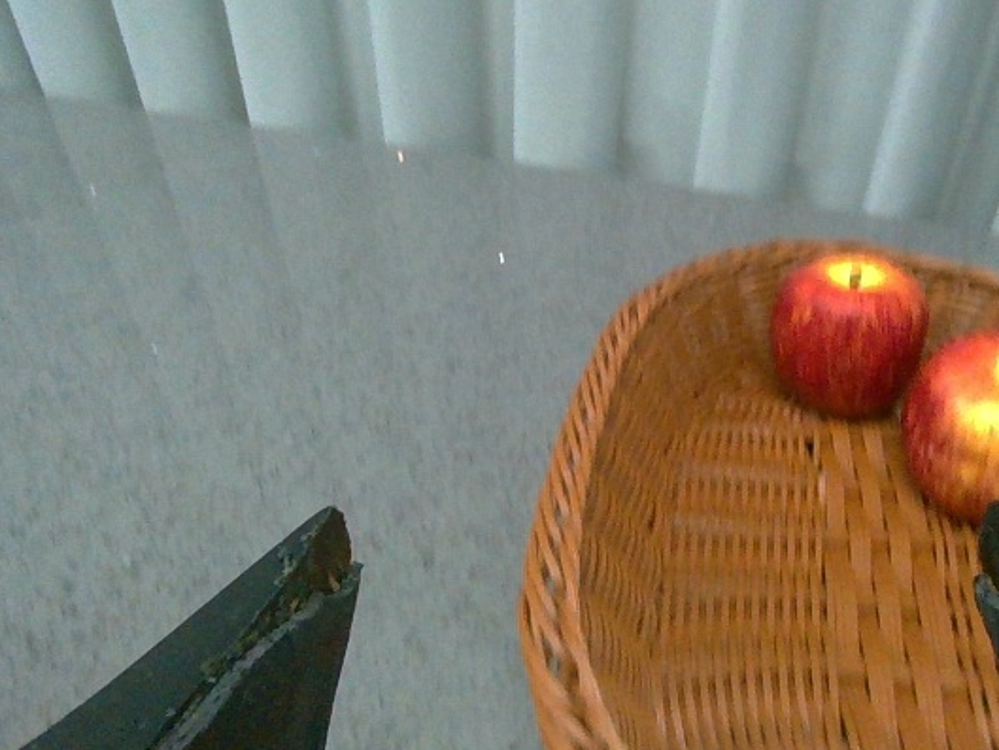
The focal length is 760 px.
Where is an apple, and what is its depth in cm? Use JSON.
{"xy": [850, 316], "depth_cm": 31.9}
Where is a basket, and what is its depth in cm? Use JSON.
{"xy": [748, 620], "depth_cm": 26.8}
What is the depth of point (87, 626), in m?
0.272
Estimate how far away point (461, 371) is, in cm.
41.0
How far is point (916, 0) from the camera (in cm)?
52.6
